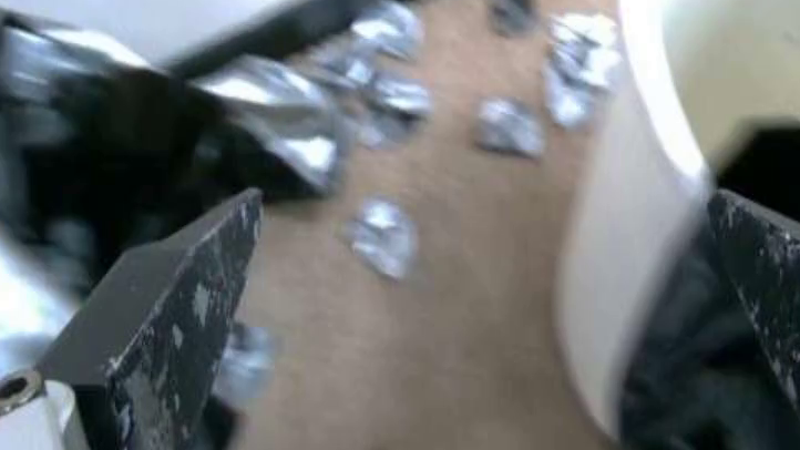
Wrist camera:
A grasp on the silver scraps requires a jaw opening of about 0.060 metres.
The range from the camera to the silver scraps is 0.491 metres.
